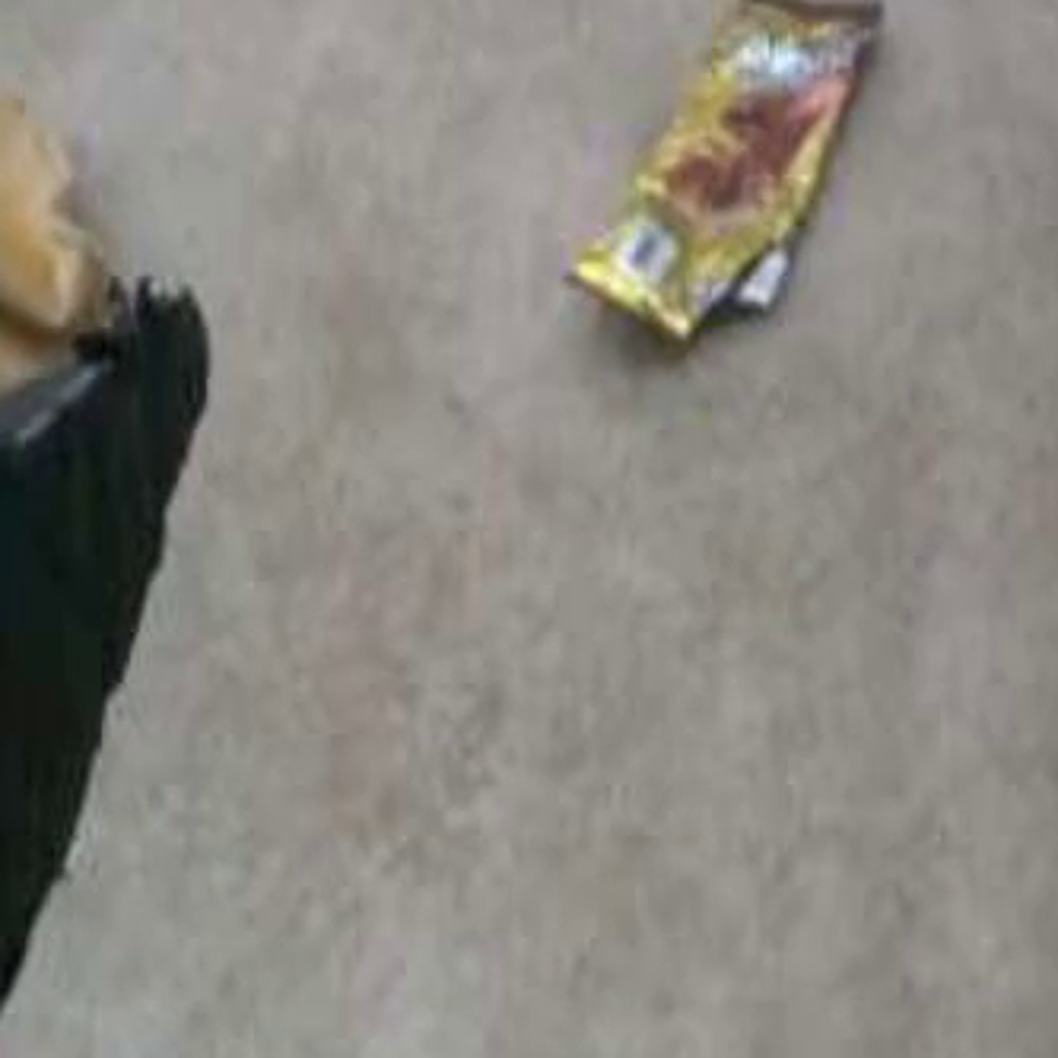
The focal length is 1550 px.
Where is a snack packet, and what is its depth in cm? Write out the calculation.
Pixel: (729, 182)
Edges: (678, 115), (815, 196)
Size in pixels = √((815 − 678)² + (196 − 115)²) = 159 px
Actual size ≈ 7.2 cm
Depth = focal length × actual size ÷ size in pixels = 1550 × 7.2 ÷ 159 = 70.2 cm
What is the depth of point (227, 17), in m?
0.812
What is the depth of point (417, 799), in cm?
50.0
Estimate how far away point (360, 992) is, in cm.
45.8
